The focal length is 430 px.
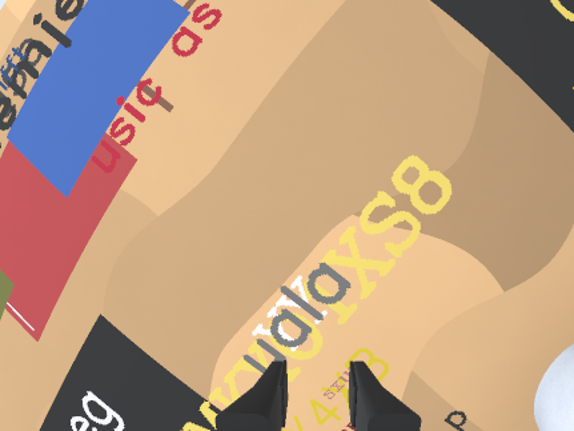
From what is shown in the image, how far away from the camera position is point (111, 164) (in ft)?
0.555

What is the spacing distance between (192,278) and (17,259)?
0.313ft

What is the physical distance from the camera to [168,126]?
0.164 metres

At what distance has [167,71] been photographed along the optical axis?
16.2 cm

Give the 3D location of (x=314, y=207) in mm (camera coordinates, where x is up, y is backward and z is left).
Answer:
(3, -161, -11)

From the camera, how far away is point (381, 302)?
0.162m

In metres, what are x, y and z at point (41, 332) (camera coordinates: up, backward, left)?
(-0.056, -0.184, 0.124)

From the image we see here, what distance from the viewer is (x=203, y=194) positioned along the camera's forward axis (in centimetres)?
16.6

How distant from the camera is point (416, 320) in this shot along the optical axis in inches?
6.33

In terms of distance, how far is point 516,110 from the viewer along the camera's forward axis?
0.147 metres

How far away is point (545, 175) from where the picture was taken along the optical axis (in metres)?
0.148

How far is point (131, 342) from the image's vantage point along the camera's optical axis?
178 mm

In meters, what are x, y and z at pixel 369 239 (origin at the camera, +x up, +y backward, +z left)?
(-0.009, -0.160, -0.031)
